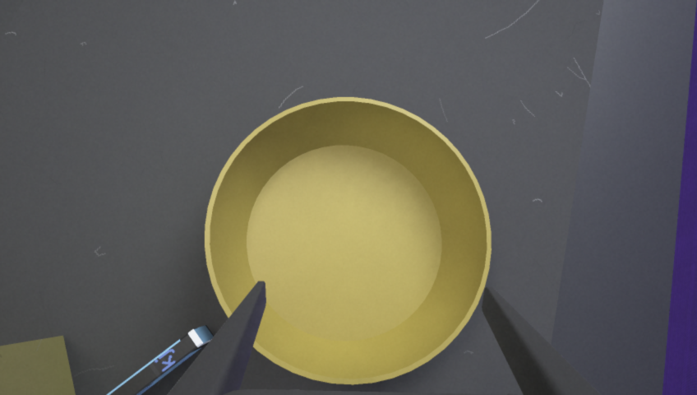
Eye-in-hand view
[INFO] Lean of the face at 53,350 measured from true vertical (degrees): 0
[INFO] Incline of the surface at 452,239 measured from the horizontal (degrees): 60
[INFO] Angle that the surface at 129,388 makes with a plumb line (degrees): 90
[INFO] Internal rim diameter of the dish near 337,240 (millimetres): 139
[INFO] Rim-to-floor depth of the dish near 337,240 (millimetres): 31
